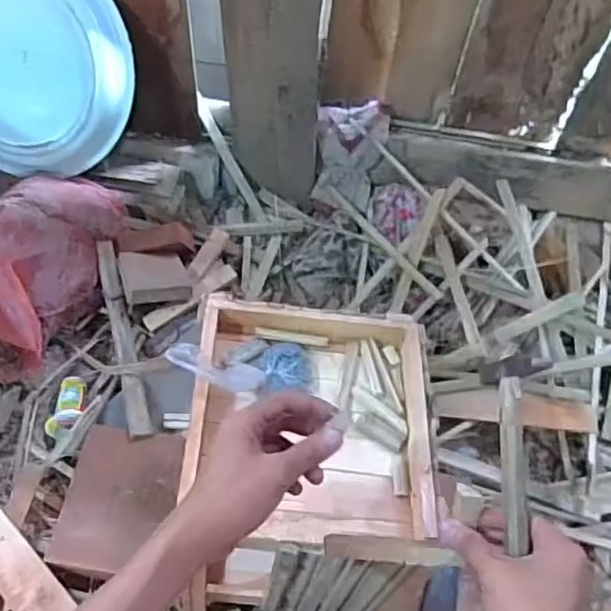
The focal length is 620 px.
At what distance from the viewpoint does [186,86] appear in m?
1.162

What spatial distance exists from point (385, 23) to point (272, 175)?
325 mm

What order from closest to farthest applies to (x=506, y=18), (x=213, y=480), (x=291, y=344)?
1. (x=213, y=480)
2. (x=291, y=344)
3. (x=506, y=18)

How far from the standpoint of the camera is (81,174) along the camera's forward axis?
1139 mm

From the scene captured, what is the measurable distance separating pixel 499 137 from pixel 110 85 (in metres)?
0.715

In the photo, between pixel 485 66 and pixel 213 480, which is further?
pixel 485 66

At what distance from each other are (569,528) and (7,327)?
0.869 m

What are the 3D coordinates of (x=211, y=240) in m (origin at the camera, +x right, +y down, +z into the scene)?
(-0.170, -0.116, 1.117)

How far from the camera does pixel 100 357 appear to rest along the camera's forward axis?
3.353 ft

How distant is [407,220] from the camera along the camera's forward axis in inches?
45.43

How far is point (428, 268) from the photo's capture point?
42.20 inches

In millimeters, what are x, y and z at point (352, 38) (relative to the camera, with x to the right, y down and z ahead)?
(78, -460, 1128)

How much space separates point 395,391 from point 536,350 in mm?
417

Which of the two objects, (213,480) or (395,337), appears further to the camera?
(395,337)

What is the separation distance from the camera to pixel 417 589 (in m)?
0.761

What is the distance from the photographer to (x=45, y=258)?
97.9 centimetres

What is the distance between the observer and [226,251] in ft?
3.684

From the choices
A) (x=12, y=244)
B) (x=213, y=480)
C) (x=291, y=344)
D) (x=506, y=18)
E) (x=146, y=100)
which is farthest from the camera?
(x=146, y=100)

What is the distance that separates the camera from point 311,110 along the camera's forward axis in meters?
1.141

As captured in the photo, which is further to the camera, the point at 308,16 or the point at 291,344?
the point at 308,16

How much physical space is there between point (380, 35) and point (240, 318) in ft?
2.209

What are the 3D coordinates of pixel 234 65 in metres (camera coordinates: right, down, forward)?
(-0.124, -0.407, 1.085)

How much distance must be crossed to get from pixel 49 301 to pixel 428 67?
0.772m
